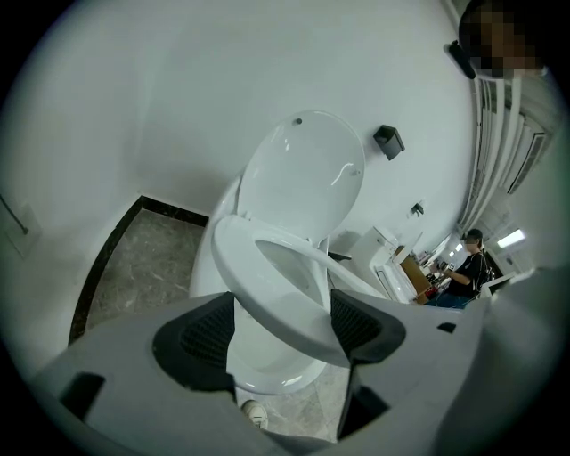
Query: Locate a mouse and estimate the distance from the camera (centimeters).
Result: Mouse not found.
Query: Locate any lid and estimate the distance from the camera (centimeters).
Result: (301,178), 38.5 centimetres
